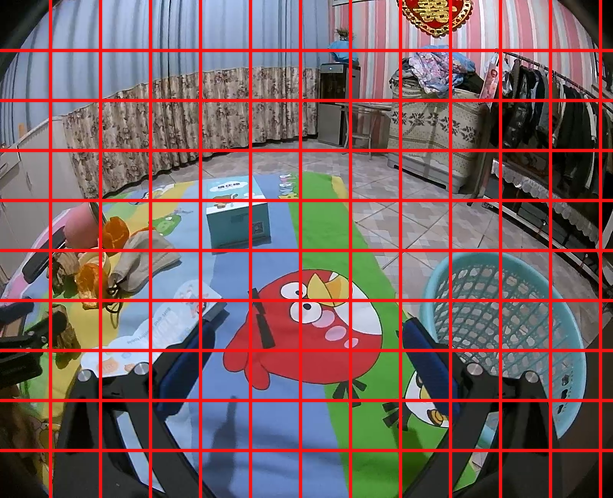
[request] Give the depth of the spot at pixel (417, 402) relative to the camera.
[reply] ~13 cm
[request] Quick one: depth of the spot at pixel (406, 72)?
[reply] ~139 cm
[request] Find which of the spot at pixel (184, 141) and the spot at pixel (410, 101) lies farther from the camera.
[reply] the spot at pixel (184, 141)
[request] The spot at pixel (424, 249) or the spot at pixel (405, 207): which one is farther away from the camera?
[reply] the spot at pixel (405, 207)
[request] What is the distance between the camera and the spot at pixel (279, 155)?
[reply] ~223 cm
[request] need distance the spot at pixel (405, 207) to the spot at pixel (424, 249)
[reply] ~44 cm
